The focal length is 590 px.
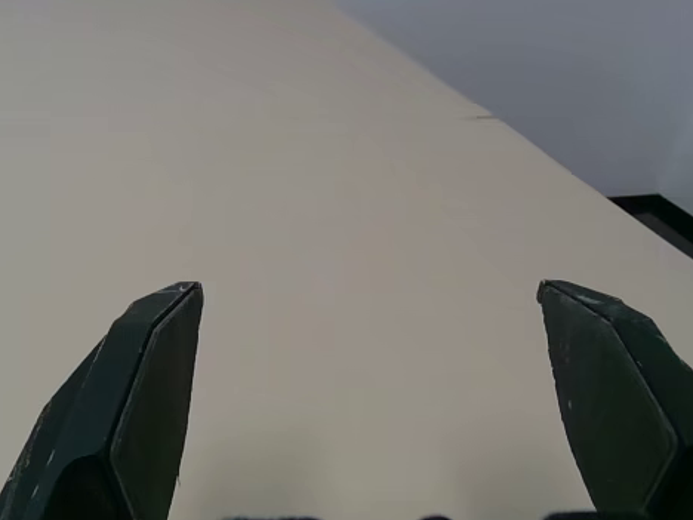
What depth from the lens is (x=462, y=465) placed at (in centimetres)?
18.6

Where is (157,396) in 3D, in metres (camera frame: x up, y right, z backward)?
(-0.022, -0.030, -0.092)

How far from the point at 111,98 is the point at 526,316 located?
1.134ft

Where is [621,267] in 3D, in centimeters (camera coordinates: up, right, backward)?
(-0.4, 14.3, -30.7)

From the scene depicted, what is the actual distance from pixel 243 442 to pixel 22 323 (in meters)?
0.10

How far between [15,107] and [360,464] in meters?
0.37

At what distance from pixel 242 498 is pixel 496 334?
0.13 meters

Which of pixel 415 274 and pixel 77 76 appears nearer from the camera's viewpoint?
pixel 415 274

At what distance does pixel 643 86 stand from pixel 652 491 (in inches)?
54.93

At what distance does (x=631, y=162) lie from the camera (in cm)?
140.7

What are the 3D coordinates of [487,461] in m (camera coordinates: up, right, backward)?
(-0.065, 0.046, -0.189)

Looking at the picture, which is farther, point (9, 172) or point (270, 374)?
point (9, 172)

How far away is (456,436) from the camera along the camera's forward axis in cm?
19.6

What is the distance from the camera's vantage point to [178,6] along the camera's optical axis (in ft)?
2.32

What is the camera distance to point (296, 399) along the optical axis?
20.2 cm

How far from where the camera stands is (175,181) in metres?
0.33

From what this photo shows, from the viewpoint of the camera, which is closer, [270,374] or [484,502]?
[484,502]

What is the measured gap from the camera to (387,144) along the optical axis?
0.42 metres

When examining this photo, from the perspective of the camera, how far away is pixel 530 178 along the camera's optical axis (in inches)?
15.45

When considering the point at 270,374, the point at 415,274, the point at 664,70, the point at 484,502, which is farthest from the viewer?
the point at 664,70

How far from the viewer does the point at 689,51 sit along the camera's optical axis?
4.095 ft

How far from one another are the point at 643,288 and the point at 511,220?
0.08 m

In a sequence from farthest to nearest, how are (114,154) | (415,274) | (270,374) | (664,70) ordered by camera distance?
1. (664,70)
2. (114,154)
3. (415,274)
4. (270,374)
